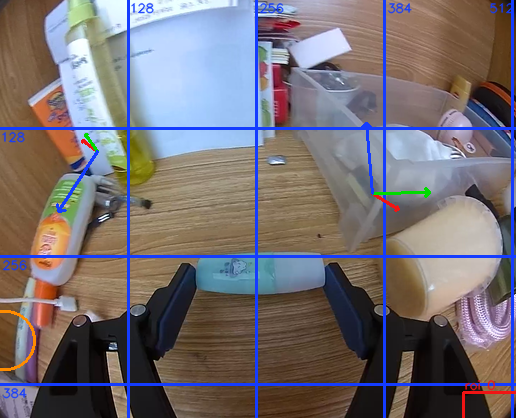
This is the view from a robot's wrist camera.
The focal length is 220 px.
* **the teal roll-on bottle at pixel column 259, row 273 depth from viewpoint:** 4in
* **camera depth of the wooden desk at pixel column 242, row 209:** 7in
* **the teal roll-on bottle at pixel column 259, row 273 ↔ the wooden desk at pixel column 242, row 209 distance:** 3in
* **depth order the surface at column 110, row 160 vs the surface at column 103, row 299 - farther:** the surface at column 110, row 160
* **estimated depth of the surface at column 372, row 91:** 8in
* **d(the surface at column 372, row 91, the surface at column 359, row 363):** 10in
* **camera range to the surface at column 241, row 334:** 4in
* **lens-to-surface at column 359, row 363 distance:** 4in
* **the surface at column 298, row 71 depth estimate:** 7in
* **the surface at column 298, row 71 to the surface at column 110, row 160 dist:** 8in
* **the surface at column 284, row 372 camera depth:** 4in
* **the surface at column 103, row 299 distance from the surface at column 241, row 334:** 4in
